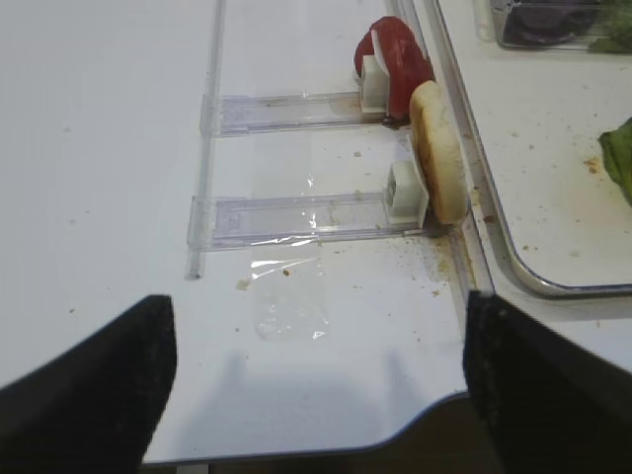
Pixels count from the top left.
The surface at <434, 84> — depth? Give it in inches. Close to 10.8 in.
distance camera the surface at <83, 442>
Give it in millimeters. It's about 78 mm away.
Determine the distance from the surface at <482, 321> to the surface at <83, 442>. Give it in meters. roughly 0.081 m
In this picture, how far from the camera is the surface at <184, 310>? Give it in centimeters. It's about 29.4 cm away.
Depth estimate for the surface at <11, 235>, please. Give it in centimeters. That's 32.8 cm.
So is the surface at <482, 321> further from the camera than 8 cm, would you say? yes
